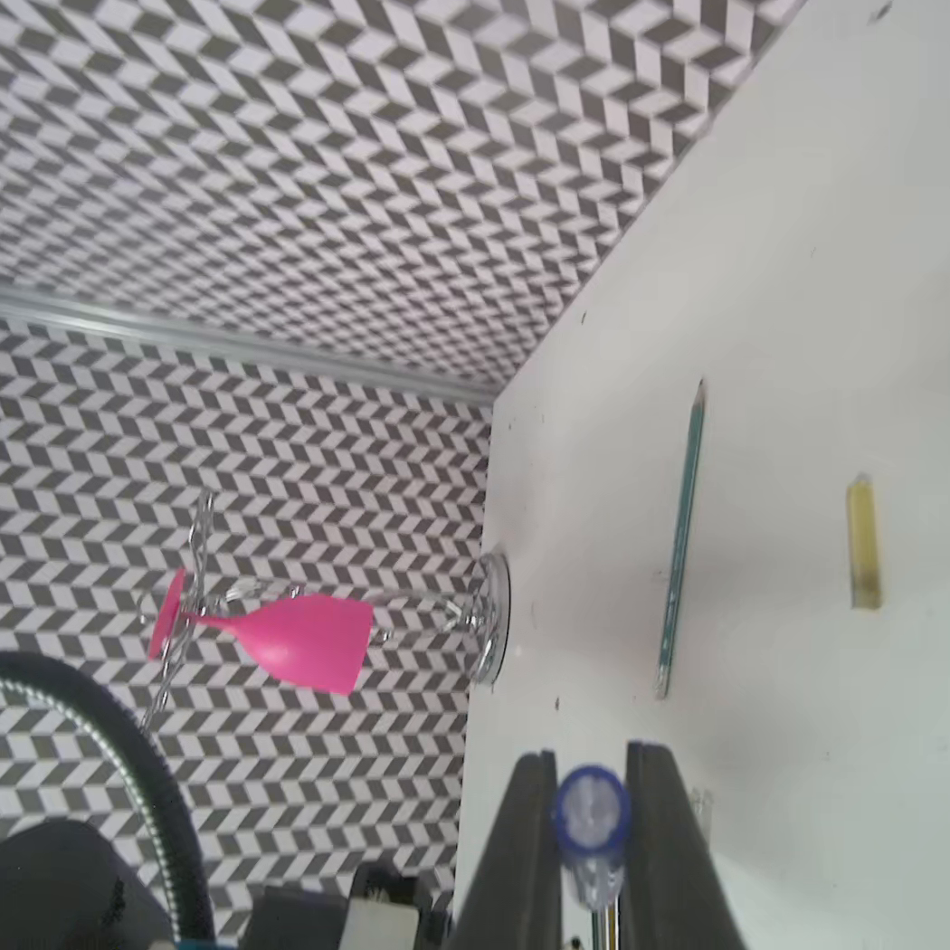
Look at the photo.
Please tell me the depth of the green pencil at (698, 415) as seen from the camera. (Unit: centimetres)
36.1 cm

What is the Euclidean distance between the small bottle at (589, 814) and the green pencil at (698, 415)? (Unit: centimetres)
30.1 cm

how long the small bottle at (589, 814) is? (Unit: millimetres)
16 mm

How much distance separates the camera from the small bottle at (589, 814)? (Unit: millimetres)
76 mm

